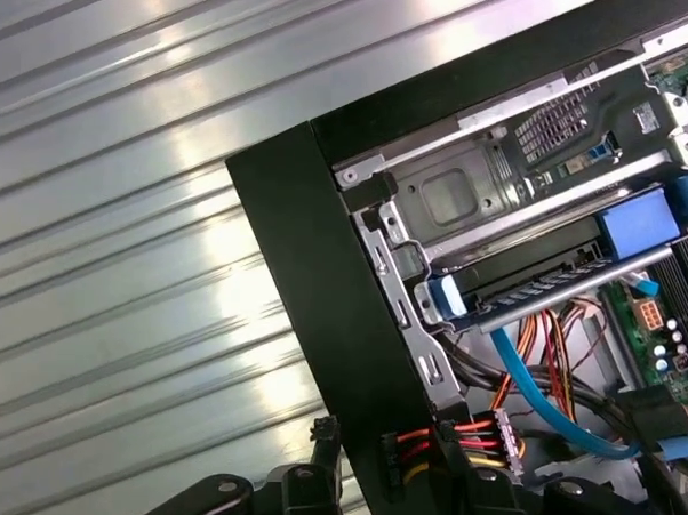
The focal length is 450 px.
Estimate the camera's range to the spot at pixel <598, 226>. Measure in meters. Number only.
0.189
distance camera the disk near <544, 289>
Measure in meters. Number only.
0.194
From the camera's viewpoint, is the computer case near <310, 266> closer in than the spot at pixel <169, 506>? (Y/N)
N
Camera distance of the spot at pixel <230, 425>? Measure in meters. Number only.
0.356
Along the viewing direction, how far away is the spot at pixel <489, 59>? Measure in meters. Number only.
0.171
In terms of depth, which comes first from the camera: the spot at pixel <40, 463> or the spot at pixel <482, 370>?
spot at pixel <482, 370>
